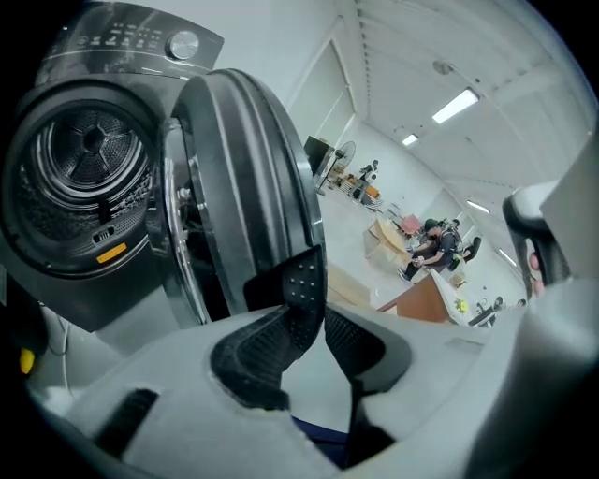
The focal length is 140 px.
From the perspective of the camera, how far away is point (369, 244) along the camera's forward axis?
2371mm

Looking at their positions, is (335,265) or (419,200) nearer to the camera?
(335,265)

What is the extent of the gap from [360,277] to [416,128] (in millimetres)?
4189

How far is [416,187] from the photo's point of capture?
13.874ft

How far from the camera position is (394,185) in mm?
4531

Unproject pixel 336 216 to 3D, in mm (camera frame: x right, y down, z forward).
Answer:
(673, -408, 2742)

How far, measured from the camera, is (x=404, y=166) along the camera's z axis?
414.8cm

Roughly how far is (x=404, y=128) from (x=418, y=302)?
4784mm

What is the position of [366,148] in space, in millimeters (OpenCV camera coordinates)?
(2310, -3223, 4371)

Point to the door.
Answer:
(252, 186)

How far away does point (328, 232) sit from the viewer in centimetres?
211.2

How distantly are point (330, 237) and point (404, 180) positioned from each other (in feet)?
14.90

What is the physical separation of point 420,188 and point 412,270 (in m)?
3.87

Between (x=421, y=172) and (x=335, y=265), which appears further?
(x=421, y=172)

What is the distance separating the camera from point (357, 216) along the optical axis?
345.1 centimetres

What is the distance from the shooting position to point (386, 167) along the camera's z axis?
4414 mm

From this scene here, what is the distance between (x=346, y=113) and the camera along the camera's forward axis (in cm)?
315.5
